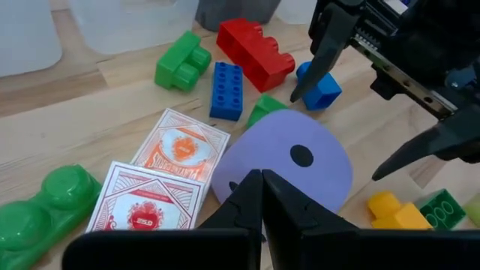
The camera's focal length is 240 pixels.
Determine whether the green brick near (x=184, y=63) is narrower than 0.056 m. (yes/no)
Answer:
Yes
